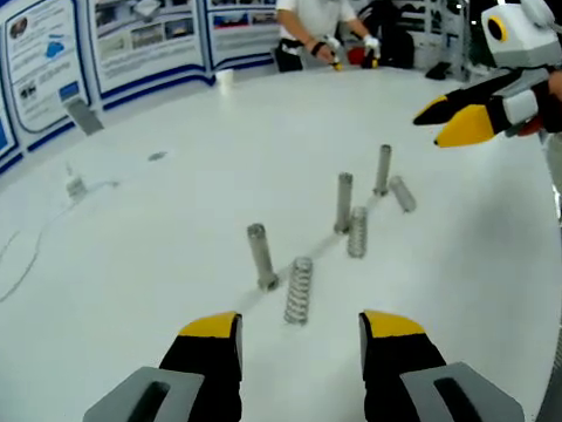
Prompt: How far from the surface at (353, 281) is the surface at (422, 131)?
A) 37.7 cm
B) 24.2 cm
Response: A)

Prompt: How far from the surface at (178, 254) is the surface at (357, 94)?
A) 68.0 cm
B) 40.8 cm
C) 189.4 cm
D) 113.5 cm
Response: A)

Prompt: How far from the surface at (367, 123) is the surface at (444, 280)?
A) 21.1 cm
B) 37.0 cm
Response: B)

Prompt: am i right that the surface at (178, 254) is further from camera than the surface at (357, 94)
A) No
B) Yes
Response: A)

Prompt: Is the surface at (444, 280) located more distant from the camera compared to the surface at (422, 131)?
A) Yes
B) No
Response: B)

